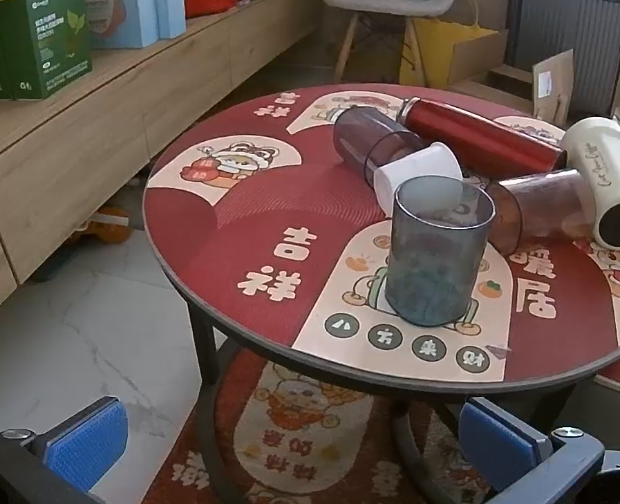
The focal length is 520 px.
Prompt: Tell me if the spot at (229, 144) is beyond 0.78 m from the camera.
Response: No

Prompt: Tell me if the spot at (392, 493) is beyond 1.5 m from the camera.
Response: No

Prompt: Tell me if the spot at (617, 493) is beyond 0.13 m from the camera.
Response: No

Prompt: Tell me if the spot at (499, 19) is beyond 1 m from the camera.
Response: Yes

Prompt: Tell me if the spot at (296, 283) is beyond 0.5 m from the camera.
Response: No

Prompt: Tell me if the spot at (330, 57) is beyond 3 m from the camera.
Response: No

